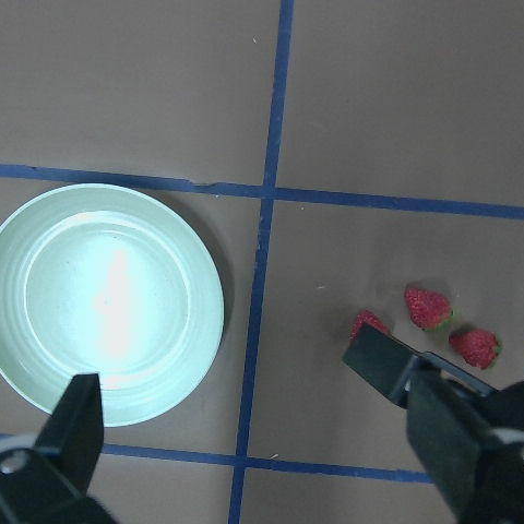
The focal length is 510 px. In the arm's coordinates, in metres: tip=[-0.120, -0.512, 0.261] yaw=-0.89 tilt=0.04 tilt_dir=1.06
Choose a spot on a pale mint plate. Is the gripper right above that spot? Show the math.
Pale mint plate: pixel (97, 281)
Spot straight below the gripper: (244, 255)
Error right in the image ≈ -0.119 m
Error up in the image ≈ -0.020 m
Image right, in the arm's axes = (cos(yaw), sin(yaw)) = (cos(-0.89), sin(-0.89)) = (0.629, -0.777)
Image up, in the arm's axes = (-sin(yaw), cos(yaw)) = (0.777, 0.629)
Move = error right × image right + error up × image up = -0.119 × (0.629, -0.777) + (-0.020) × (0.777, 0.629) = (-0.090, 0.080) m
New position = tip + move = (-0.120, -0.512) + (-0.090, 0.080) = (-0.210, -0.432) m
Length of the move = √((-0.090)² + 0.080²) = 0.120 m
Lined up (within 0.02 m)? 0.120 ≥ 0.02, so no
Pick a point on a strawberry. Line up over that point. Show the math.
Strawberry: pixel (478, 346)
Spot straight below the gripper: (244, 255)
Error right in the image ≈ 0.181 m
Error up in the image ≈ -0.071 m
Image right, in the arm's axes = (cos(yaw), sin(yaw)) = (cos(-0.89), sin(-0.89)) = (0.629, -0.777)
Image up, in the arm's axes = (-sin(yaw), cos(yaw)) = (0.777, 0.629)
Move = error right × image right + error up × image up = 0.181 × (0.629, -0.777) + (-0.071) × (0.777, 0.629) = (0.059, -0.185) m
New position = tip + move = (-0.120, -0.512) + (0.059, -0.185) = (-0.061, -0.697) m
Length of the move = √(0.059² + (-0.185)²) = 0.194 m
Lined up already (within 0.02 m)? 0.194 ≥ 0.02, so no
